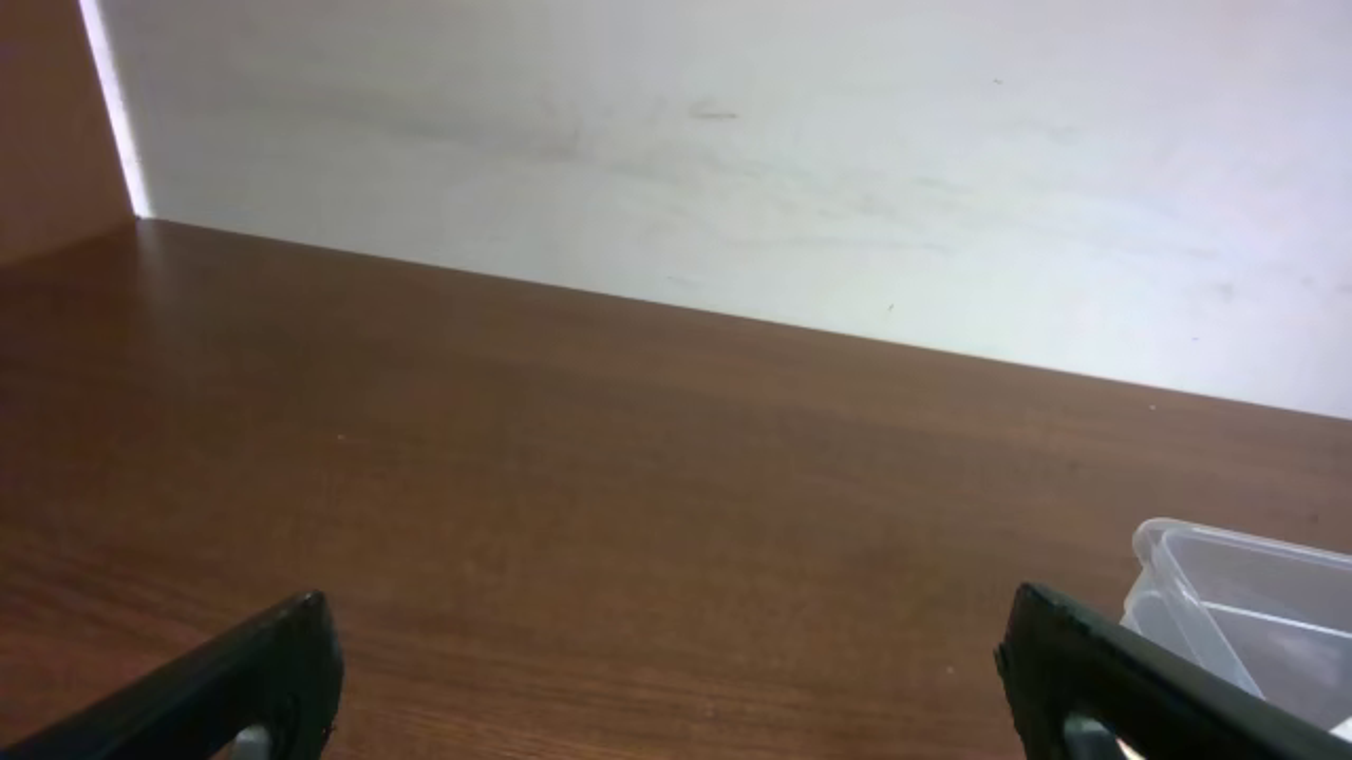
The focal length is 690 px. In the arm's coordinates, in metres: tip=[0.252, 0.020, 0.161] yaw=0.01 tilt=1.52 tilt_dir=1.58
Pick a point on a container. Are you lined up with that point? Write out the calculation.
Container: at (1241, 598)
Going straight down, the gripper lands: below the image
Gap right in the image ≈ 0.226 m
Gap up in the image ≈ 0.119 m
Image right, in the arm's axes = (cos(yaw), sin(yaw)) = (cos(0.01), sin(0.01)) = (1.000, 0.010)
Image up, in the arm's axes = (-sin(yaw), cos(yaw)) = (-0.010, 1.000)
Move = gap right × image right + gap up × image up = 0.226 × (1.000, 0.010) + 0.119 × (-0.010, 1.000) = (0.225, 0.121) m
Goal = tip + move = (0.252, 0.020) + (0.225, 0.121) = (0.477, 0.141) m
Distance to move = √(0.225² + 0.121²) = 0.255 m
Lined up (within 0.02 m)? 0.255 ≥ 0.02, so no
